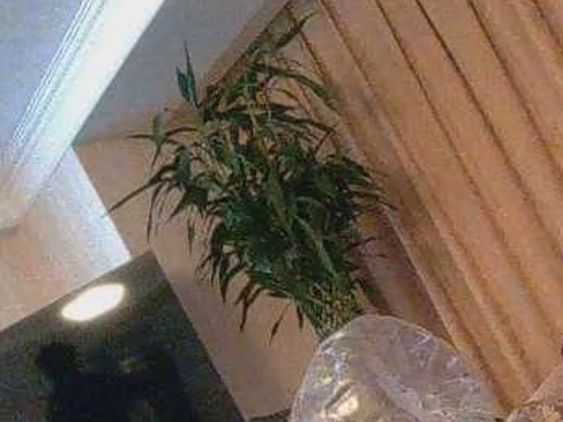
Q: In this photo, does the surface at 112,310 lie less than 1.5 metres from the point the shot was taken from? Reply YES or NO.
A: NO
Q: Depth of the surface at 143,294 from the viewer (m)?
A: around 2.59 metres
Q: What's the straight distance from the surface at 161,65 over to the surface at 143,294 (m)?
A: around 0.94 metres
